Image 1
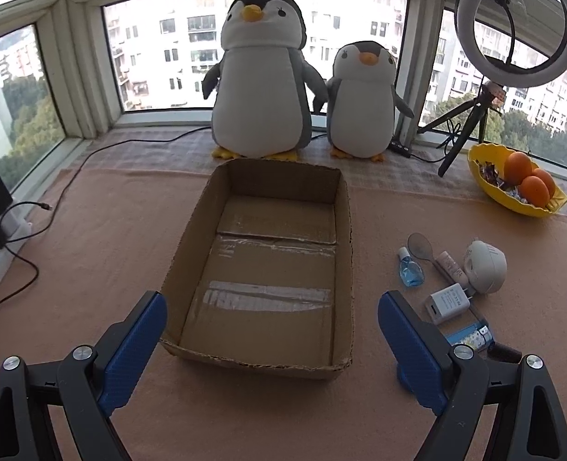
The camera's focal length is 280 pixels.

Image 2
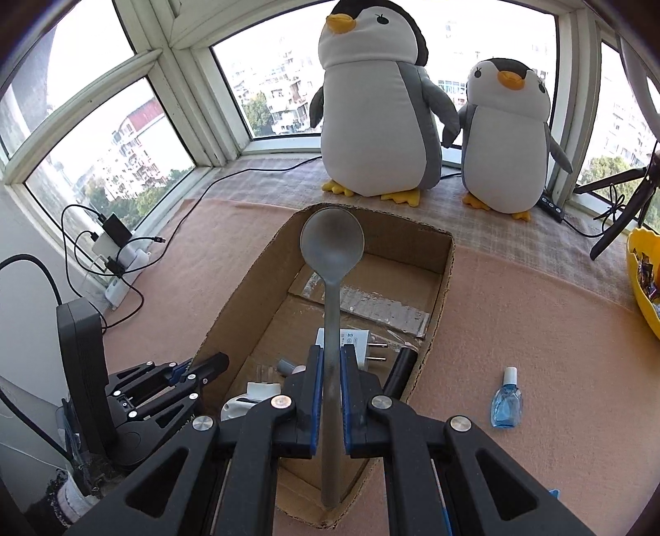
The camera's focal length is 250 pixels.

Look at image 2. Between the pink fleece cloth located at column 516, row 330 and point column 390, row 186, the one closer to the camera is the pink fleece cloth located at column 516, row 330.
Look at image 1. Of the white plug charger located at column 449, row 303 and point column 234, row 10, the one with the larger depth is point column 234, row 10.
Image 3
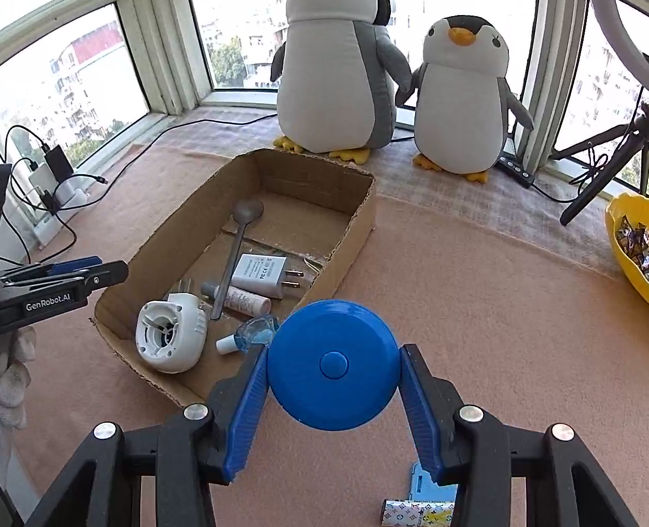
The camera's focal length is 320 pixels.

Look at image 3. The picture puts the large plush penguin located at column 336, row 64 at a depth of 34 cm.
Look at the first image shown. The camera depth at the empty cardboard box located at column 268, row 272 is 33 cm.
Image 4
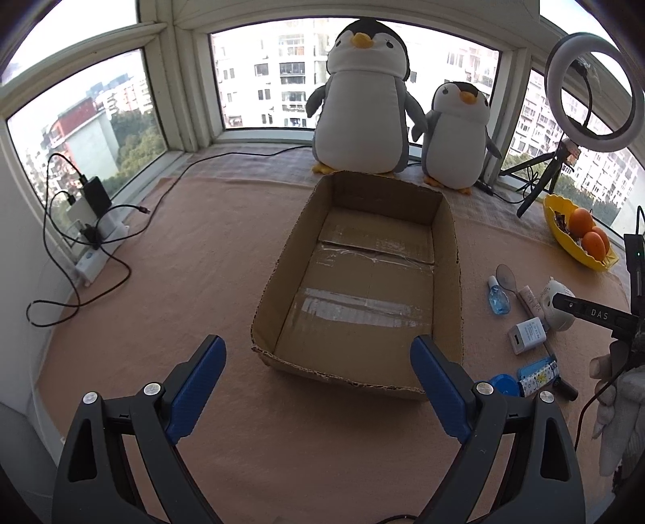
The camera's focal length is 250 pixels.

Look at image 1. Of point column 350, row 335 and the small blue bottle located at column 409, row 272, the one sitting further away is the small blue bottle located at column 409, row 272.
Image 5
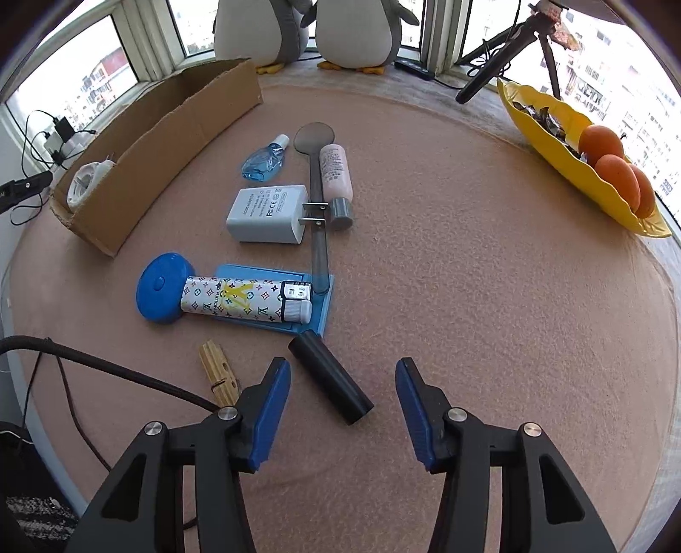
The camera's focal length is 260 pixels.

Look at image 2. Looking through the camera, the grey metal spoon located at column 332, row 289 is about 14 cm away.
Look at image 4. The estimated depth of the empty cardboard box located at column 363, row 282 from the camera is 28 cm.
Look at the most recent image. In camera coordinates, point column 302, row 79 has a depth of 27 cm.
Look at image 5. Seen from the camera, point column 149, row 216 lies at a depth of 19 cm.
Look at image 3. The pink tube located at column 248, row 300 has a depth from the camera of 27 cm.
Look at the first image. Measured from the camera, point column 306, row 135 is 48 cm away.
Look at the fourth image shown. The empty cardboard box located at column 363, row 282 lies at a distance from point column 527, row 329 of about 22 cm.
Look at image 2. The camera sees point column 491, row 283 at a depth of 24 cm.
